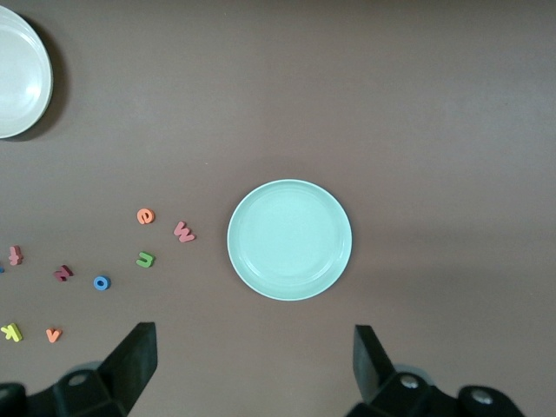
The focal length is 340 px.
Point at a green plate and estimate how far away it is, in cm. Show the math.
Pixel: (288, 241)
Edges: (227, 240), (352, 240)
Span in the image = 352 - 227 = 125 px
Physical span: about 20.0 cm
Depth = focal length * physical span / span in the image = 340 * 20.0 / 125 = 54.4 cm
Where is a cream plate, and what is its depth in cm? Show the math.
Pixel: (17, 73)
Edges: (26, 23), (26, 129)
Span in the image = 129 - 23 = 106 px
Physical span: about 15.9 cm
Depth = focal length * physical span / span in the image = 340 * 15.9 / 106 = 51.0 cm
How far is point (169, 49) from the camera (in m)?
0.52
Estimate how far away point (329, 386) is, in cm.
59.7
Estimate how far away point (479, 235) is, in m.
0.55
